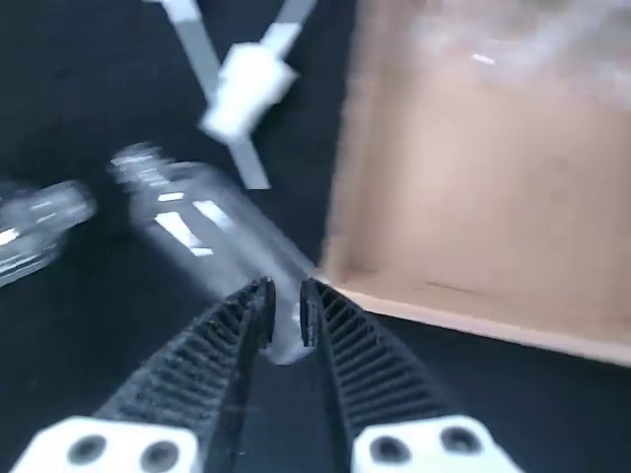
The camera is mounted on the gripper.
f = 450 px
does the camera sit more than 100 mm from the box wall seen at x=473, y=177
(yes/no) yes
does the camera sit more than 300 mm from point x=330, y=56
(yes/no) no
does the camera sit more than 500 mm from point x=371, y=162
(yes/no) no
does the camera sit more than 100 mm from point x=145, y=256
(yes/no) yes
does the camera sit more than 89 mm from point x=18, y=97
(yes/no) yes
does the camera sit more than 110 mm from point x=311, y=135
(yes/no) yes
